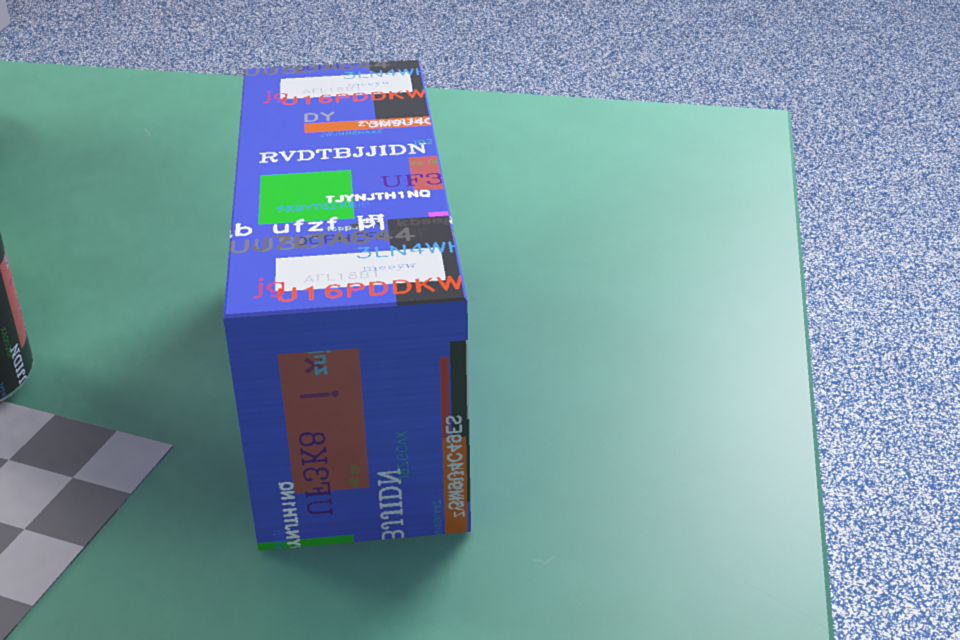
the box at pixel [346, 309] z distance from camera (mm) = 354
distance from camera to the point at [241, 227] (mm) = 389
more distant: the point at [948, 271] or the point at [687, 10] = point at [687, 10]
